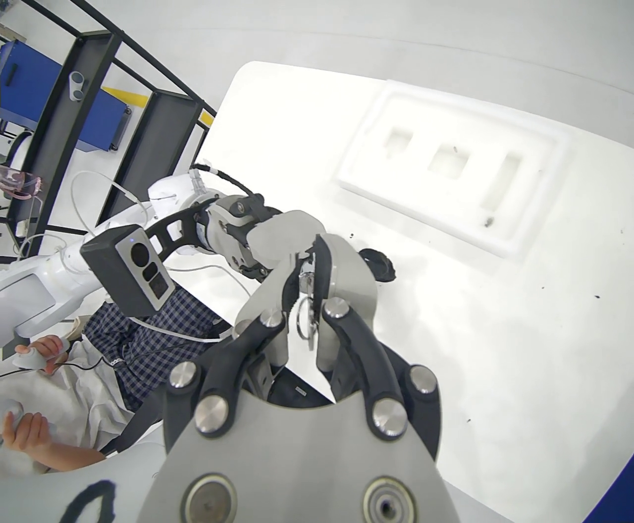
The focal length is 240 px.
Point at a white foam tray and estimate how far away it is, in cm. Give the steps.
Location: (469, 168)
Edge pixels: (363, 118), (546, 198)
Size in pixels = √((546 - 363)² + (198 - 118)²) = 200 px
True size ≈ 31.9 cm
Depth = focal length · true size / size in pixels = 240 · 31.9 / 200 = 38.3 cm
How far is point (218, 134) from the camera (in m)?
0.599
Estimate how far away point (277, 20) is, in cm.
133.7
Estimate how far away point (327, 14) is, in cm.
122.9
